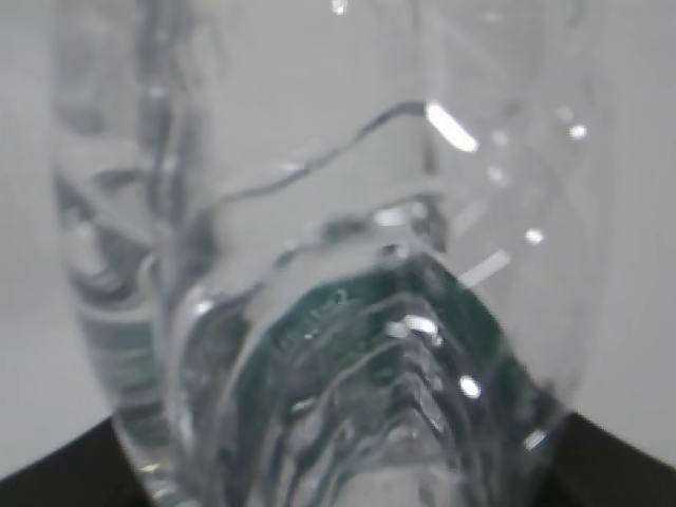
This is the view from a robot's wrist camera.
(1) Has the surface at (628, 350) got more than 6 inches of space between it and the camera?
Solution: Yes.
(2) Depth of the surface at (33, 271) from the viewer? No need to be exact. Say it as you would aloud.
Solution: Twelve inches.
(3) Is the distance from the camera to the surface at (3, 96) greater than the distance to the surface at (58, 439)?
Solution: No.
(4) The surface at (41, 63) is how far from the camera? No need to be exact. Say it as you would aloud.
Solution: Eleven inches.
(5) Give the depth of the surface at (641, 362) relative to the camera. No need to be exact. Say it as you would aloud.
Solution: Twelve inches.
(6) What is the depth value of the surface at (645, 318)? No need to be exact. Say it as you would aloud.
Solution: Thirteen inches.
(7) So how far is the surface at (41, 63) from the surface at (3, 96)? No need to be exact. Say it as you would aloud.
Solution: One inch.
